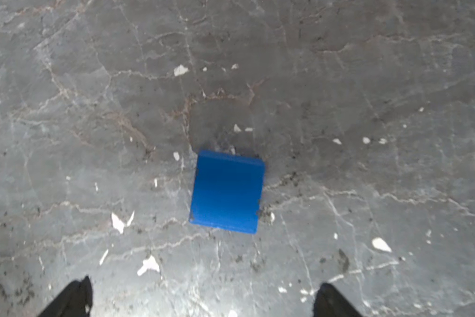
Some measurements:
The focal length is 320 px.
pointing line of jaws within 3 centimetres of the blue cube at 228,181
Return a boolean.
True

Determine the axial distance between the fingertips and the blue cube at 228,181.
Around 49 millimetres

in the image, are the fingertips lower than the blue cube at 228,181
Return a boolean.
True

